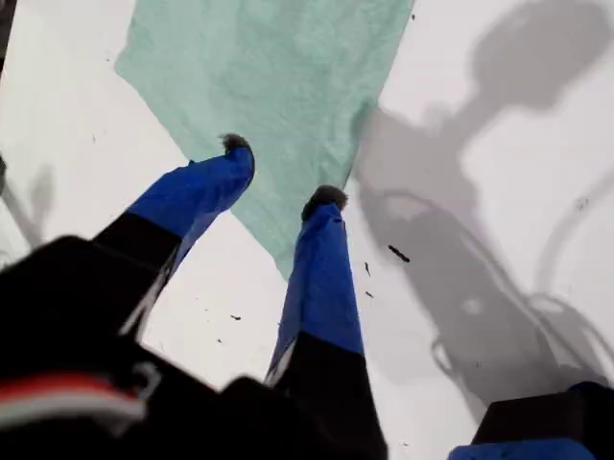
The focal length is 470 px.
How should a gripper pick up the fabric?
Pinch it gently by an edge or corner.

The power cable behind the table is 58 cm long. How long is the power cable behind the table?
The power cable is 58 cm long.

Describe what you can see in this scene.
A piece of pale green fabric lies on a white surface with a few small dark bits scattered around. Black gripper fingers with blue coverings and dark tips reach in from the lower left, and part of another black and blue object shows at the lower right. Grey shadows fall across the right side.

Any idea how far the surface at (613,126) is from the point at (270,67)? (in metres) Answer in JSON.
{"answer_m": 0.204}

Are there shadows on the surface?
Yes, there are grey shadows on it.

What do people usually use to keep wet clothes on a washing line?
Clothes pegs.

